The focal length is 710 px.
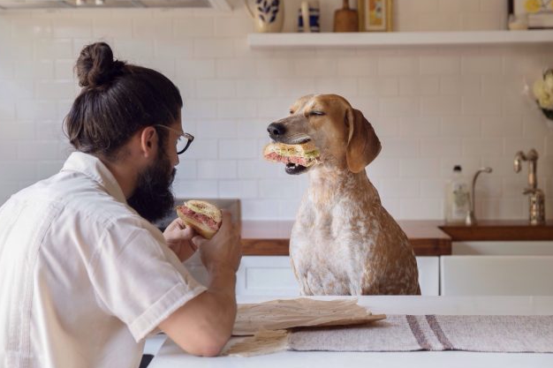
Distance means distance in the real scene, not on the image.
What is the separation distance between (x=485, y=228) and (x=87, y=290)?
2506 mm

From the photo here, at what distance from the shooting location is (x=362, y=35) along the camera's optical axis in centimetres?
341

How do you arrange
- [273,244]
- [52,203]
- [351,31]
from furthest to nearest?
[351,31], [273,244], [52,203]

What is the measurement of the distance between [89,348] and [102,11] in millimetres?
2773

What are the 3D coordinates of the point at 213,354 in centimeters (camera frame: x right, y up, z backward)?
(-10, -28, -117)

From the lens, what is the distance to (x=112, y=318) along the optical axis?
48.9 inches

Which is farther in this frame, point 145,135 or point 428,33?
point 428,33

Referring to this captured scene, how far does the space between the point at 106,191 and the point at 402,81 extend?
8.58ft

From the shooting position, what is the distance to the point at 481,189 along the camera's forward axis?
374 centimetres

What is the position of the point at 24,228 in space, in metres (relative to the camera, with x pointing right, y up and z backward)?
(-0.43, -0.08, -1.22)

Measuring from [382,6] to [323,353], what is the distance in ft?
9.06

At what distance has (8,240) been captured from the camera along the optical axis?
4.10ft

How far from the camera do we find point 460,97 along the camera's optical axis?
12.1 feet

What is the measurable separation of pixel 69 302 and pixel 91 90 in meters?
0.43

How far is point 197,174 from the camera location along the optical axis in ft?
12.3

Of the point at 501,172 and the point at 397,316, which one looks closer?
the point at 397,316

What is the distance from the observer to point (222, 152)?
3.74m

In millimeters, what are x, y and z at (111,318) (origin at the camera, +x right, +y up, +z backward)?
(-285, -233, -1239)

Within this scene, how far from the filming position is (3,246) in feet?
4.14

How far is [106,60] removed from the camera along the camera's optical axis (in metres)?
1.37

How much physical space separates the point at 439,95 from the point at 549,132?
60cm

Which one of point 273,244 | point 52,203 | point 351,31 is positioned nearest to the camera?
point 52,203
